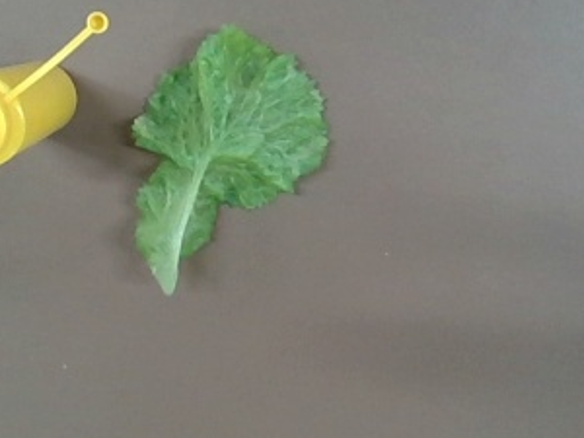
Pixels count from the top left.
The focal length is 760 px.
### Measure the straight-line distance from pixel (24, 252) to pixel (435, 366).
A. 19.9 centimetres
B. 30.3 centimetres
B.

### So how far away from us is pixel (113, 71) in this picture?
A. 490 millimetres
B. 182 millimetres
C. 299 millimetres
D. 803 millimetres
A.

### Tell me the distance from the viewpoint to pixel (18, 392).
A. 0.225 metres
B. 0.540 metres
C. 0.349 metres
B.

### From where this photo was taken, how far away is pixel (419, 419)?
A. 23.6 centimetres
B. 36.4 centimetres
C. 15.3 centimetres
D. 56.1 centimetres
D.

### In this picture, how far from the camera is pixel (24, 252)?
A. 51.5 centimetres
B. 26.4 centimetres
A.

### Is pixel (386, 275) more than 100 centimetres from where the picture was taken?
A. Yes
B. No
B.

